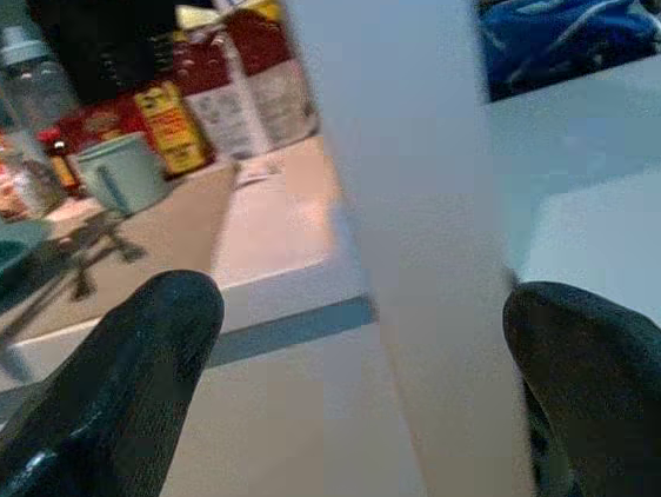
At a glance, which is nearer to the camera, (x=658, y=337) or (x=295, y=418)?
(x=658, y=337)

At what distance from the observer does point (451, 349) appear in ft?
1.109

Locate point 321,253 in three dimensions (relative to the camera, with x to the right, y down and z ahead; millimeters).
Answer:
(-6, 4, 306)

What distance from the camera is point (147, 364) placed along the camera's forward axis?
69 millimetres

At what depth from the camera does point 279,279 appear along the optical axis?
304 mm

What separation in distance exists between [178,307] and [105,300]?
0.296m

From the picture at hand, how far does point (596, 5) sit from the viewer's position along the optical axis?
2.626ft

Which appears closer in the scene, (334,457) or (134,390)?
(134,390)

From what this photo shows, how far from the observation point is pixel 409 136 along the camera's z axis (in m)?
0.264

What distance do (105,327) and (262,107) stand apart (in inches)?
21.30

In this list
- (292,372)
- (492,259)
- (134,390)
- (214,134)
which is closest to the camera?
(134,390)

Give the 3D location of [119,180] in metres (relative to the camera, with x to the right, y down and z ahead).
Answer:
(-0.228, -0.073, 0.516)

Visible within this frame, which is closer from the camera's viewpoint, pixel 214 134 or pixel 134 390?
pixel 134 390

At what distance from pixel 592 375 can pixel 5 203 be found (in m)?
0.744

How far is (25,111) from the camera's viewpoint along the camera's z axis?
0.703m

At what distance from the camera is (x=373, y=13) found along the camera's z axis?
0.236 metres

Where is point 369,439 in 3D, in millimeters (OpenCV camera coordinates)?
(32, 156, 391)

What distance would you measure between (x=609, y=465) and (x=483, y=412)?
1.059 ft

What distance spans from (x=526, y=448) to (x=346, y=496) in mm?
160

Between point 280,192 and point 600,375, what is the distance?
1.298 feet

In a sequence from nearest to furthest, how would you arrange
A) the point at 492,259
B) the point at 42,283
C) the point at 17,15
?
1. the point at 492,259
2. the point at 42,283
3. the point at 17,15

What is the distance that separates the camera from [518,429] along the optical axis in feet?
1.248

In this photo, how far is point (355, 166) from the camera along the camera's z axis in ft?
0.895
